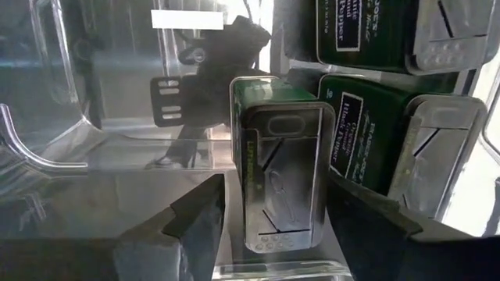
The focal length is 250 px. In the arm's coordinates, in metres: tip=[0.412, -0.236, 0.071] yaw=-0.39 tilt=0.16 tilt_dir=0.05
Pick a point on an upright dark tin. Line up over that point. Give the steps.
Upright dark tin: pixel (282, 172)
Where the gripper would land: (277, 185)
Gap right in the picture ≈ -0.004 m
Gap up in the picture ≈ 0.015 m
Picture right, in the arm's axes = (cos(yaw), sin(yaw)) = (cos(-0.39), sin(-0.39)) = (0.925, -0.380)
Picture up, in the arm's axes = (-sin(yaw), cos(yaw)) = (0.380, 0.925)
Move = gap right · picture right + gap up · picture up = -0.004 · (0.925, -0.380) + 0.015 · (0.380, 0.925) = (0.002, 0.015) m
New position = tip + move = (0.412, -0.236) + (0.002, 0.015) = (0.414, -0.221) m
Length of the move = √(0.002² + 0.015²) = 0.015 m
Lined up before the move (within 0.02 m)? 0.015 < 0.02, so yes
